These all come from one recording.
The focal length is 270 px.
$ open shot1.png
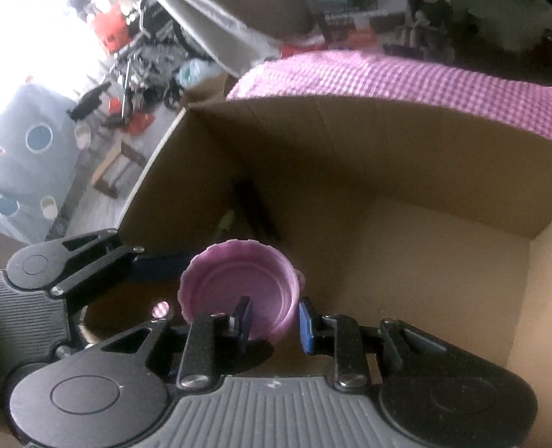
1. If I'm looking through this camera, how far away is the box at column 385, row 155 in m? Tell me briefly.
Roughly 0.171 metres from the viewpoint.
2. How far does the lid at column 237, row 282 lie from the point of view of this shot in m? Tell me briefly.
Estimated at 0.145 metres.
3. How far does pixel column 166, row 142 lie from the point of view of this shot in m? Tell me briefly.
0.204 metres or so.
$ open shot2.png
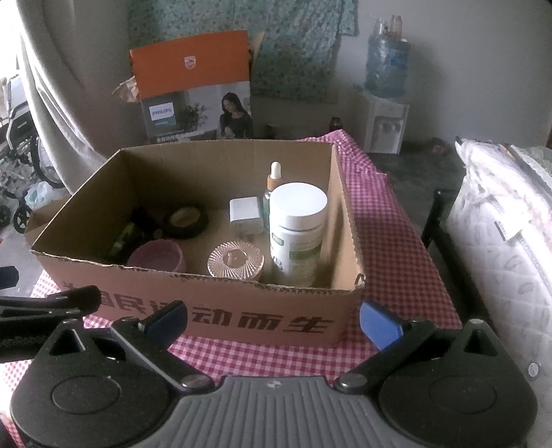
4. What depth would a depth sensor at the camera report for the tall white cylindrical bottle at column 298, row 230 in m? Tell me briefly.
0.230 metres from the camera.
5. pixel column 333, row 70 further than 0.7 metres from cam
Yes.
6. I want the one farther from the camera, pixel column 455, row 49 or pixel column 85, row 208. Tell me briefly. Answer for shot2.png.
It would be pixel column 455, row 49.
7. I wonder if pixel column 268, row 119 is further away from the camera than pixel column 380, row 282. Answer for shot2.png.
Yes.
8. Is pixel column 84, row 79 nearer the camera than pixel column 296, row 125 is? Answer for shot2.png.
Yes.
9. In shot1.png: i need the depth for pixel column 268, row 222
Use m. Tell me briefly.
Somewhere near 0.260 metres.
